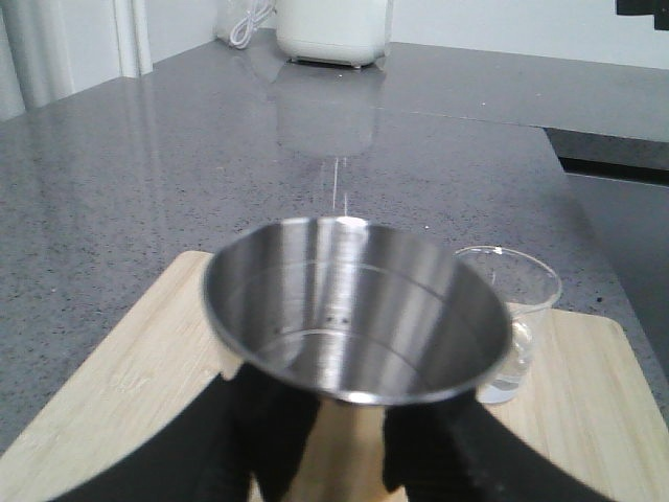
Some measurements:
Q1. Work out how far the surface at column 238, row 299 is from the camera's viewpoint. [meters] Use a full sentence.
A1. Relative to the camera, the surface at column 238, row 299 sits at a depth of 0.091 m.

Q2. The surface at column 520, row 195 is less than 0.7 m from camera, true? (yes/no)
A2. Yes.

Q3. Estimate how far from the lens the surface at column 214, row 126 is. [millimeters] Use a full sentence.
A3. The camera is separated from the surface at column 214, row 126 by 625 mm.

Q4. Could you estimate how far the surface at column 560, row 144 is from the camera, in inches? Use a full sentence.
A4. Seen from the camera, the surface at column 560, row 144 lies at a depth of 28.5 in.

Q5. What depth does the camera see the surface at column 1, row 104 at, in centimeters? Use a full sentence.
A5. The surface at column 1, row 104 lies at roughly 58.4 cm from the camera.

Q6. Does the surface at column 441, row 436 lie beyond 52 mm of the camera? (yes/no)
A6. Yes.

